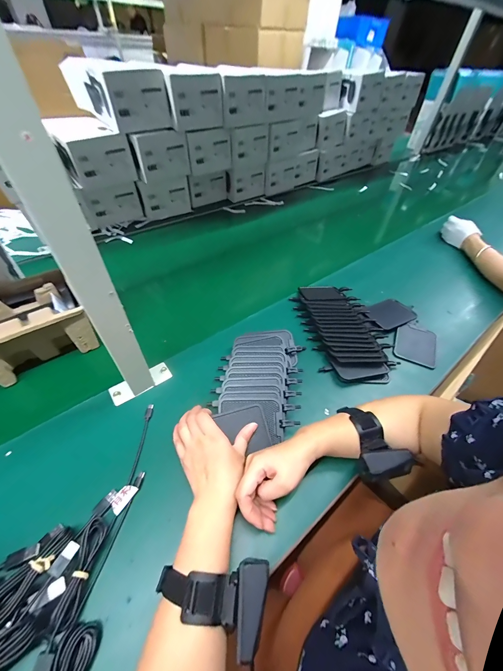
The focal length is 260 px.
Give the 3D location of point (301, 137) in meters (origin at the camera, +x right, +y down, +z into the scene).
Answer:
(0.194, -0.764, 1.008)

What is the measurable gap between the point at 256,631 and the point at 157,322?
902 millimetres

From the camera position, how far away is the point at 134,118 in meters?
0.676

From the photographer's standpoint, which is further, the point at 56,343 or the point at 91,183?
the point at 91,183

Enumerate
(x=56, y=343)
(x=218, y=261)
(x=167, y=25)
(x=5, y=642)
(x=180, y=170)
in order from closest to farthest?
(x=5, y=642), (x=56, y=343), (x=180, y=170), (x=218, y=261), (x=167, y=25)

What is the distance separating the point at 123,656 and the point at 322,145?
1.457 meters

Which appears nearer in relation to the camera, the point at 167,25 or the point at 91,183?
the point at 91,183

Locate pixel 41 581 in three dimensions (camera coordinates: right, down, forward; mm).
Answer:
(-226, 264, 281)

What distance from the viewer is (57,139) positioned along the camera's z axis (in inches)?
26.13

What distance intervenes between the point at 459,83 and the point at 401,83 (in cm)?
74.8

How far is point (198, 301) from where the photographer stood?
1.098 meters

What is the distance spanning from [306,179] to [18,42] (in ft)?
6.499

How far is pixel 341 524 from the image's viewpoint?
47.2 cm

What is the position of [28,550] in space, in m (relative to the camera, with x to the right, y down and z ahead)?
(-0.253, 0.244, 0.296)

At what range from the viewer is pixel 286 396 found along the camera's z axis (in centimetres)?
43.3

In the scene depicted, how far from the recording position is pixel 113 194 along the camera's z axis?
2.525ft

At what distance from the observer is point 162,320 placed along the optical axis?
1018mm

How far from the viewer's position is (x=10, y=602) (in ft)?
0.846

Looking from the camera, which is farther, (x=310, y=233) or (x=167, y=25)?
(x=167, y=25)

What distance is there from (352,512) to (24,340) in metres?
0.652

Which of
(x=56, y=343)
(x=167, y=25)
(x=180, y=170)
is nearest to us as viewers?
(x=56, y=343)

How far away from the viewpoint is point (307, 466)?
32.8 cm

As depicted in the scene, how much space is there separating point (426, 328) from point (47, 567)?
70.7cm
